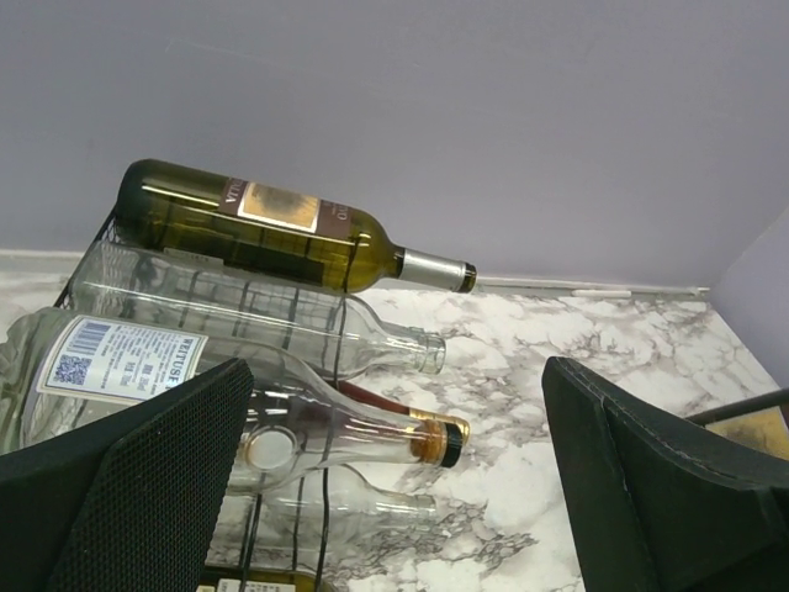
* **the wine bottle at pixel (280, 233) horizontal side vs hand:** Left.
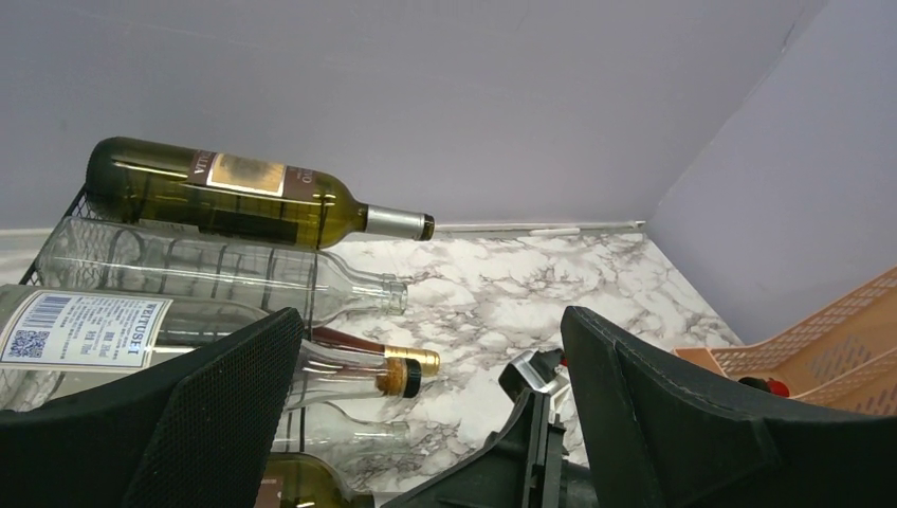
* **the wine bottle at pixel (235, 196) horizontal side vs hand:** Left.
